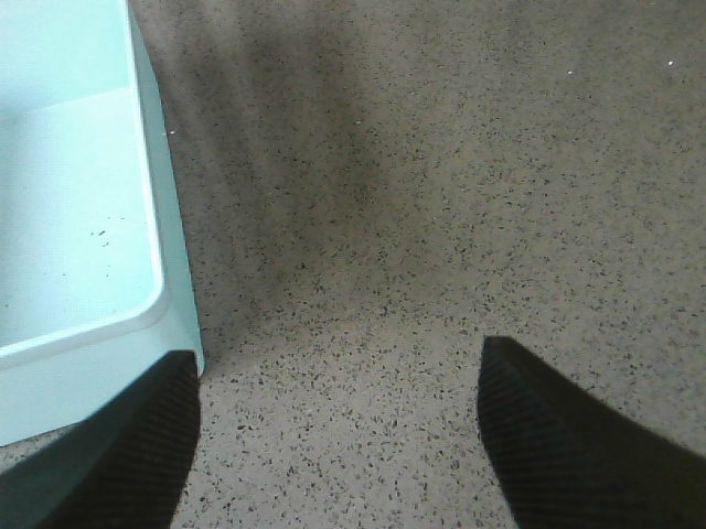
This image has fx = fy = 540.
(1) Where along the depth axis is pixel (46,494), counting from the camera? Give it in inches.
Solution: Around 2.6 inches
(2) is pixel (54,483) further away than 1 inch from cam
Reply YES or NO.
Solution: YES
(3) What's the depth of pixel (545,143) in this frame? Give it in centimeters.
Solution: Around 41.9 centimeters
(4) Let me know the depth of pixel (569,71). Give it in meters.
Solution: Around 0.462 meters
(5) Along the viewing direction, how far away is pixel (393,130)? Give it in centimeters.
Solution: Around 44.2 centimeters
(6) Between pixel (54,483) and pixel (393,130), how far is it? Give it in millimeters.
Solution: Around 398 millimeters
